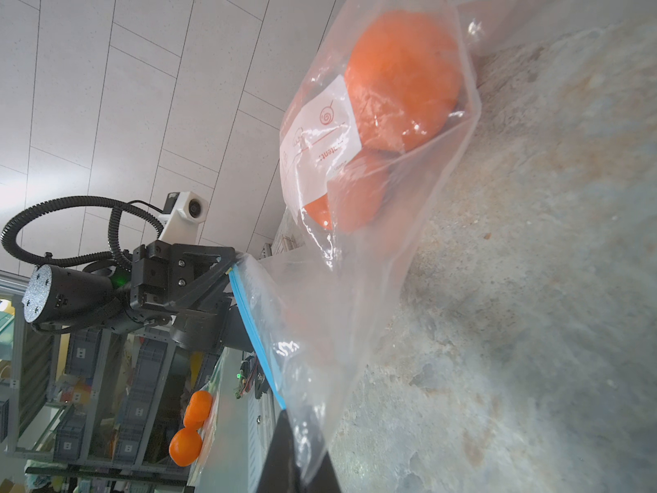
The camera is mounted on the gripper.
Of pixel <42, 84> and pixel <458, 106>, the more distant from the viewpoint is pixel <42, 84>.
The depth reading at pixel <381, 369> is 194mm.
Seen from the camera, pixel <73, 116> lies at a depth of 534mm.
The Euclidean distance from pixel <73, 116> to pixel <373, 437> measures 766mm.
